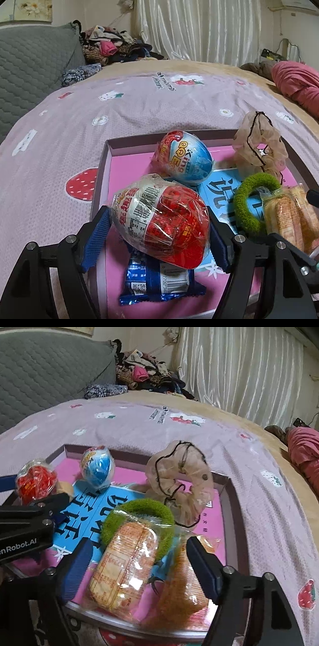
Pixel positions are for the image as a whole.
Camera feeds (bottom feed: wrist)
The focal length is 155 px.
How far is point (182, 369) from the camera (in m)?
1.56
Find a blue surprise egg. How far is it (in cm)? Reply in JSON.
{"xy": [97, 470], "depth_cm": 18.7}
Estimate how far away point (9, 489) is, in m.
0.14
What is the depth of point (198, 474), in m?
0.18
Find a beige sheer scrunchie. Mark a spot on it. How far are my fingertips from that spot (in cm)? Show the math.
Where the fingertips would meet: pixel (142, 540), depth: about 12.9 cm
Beige sheer scrunchie: pixel (179, 483), depth: about 18.8 cm
Forward = object depth - fingertip depth = 18.8 - 12.9 = 5.9 cm
Right of the fingertips: about 4.8 cm
Down from the fingertips: about -5.5 cm
Distance = sqrt(forward^2 + right^2 + down^2) = sqrt(5.9^2 + 4.8^2 + (-5.5)^2) = 9.4 cm
